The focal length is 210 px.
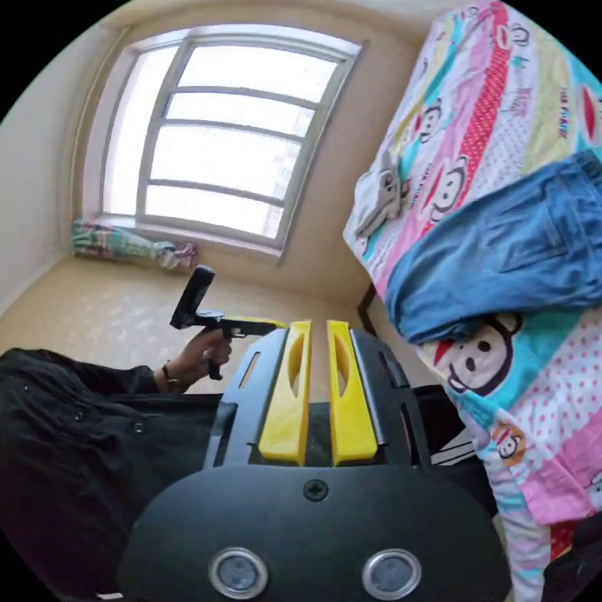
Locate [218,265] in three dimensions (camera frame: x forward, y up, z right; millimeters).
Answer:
(1646, 300, -676)

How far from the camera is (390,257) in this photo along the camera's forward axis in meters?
0.56

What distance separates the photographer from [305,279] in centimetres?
178.5

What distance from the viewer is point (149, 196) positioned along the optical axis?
1455 mm

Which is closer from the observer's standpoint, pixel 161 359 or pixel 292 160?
pixel 161 359

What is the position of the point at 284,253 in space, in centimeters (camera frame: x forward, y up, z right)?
(163.3, 37.4, -13.4)

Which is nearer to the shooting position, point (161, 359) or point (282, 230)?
point (161, 359)

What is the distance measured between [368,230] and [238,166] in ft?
4.19

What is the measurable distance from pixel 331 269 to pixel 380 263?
3.758 feet

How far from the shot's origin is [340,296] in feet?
6.25

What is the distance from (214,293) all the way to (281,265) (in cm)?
56.9

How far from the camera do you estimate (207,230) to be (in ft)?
5.30

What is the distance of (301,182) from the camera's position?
4.576 ft

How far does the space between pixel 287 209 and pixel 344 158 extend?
1.832ft

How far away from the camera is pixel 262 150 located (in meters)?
1.34

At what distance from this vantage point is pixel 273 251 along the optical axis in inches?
64.56

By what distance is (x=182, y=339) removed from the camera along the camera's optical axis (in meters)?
1.09

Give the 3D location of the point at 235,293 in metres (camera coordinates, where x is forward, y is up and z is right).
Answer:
(1.601, 0.068, -0.512)

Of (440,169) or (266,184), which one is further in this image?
(266,184)

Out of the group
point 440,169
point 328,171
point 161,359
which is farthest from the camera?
point 328,171

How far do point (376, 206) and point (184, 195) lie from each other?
1.61 metres

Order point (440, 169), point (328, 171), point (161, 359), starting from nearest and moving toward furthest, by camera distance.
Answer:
point (440, 169)
point (161, 359)
point (328, 171)

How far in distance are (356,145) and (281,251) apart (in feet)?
3.12
